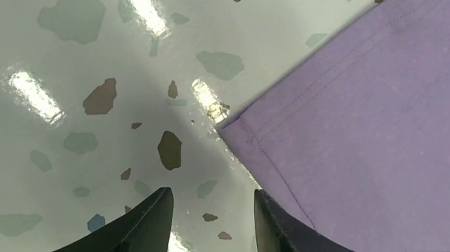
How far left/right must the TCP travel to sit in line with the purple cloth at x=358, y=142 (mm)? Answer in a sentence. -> The side-to-side move that centers the gripper on the purple cloth at x=358, y=142 is 92 mm to the right.
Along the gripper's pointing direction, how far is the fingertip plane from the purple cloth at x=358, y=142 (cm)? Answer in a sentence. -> The fingertips would draw even with the purple cloth at x=358, y=142 after a forward move of 4.8 cm.
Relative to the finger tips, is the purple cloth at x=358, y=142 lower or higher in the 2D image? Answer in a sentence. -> The purple cloth at x=358, y=142 is higher in the 2D image.
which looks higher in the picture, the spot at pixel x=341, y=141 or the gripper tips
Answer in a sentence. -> The spot at pixel x=341, y=141 is higher in the picture.
